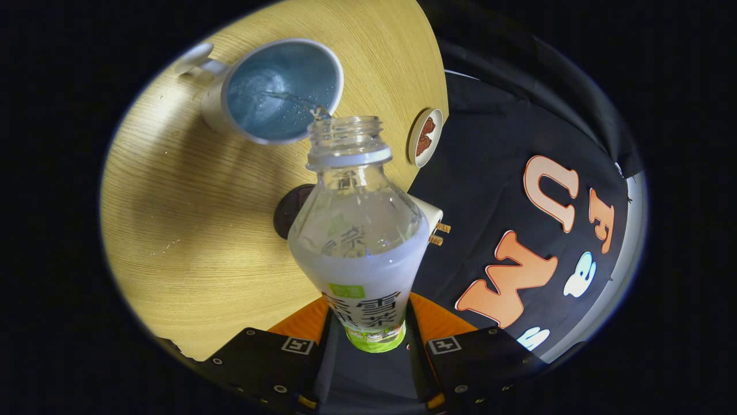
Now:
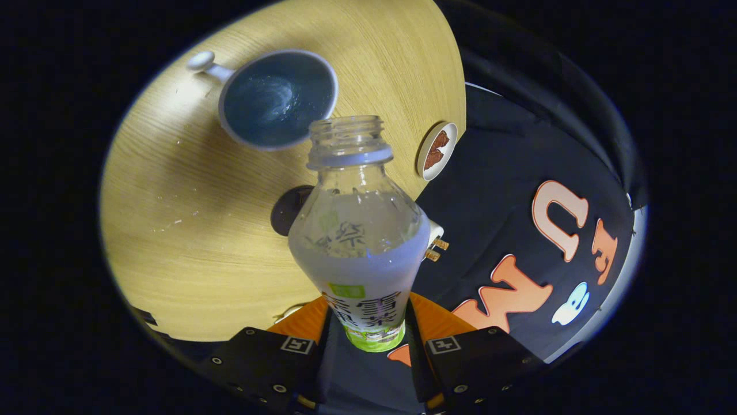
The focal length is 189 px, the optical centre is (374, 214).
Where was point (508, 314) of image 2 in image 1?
[518, 291]
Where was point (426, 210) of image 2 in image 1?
[422, 196]
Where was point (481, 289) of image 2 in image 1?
[488, 268]
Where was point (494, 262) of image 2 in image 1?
[496, 240]
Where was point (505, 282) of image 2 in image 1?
[510, 258]
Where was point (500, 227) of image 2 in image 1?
[496, 206]
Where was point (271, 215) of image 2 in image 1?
[274, 220]
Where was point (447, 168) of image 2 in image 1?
[436, 152]
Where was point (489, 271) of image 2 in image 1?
[492, 249]
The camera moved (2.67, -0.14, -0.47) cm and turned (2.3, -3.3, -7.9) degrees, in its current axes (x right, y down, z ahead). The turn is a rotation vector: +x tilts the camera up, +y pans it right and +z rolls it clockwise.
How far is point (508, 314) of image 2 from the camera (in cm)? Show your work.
In image 1: (518, 291)
Lens distortion: too large to triangulate
Depth by eye ≈ 41.4 cm
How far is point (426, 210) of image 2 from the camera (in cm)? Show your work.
In image 1: (422, 196)
Lens distortion: small
Corrected for the turn = (422, 196) rotated by (-2.3, 3.3, 7.9) degrees = (435, 211)
Shift in x = 435 − 426 = 9 px, too small to triangulate
Depth by eye ≈ 63.9 cm
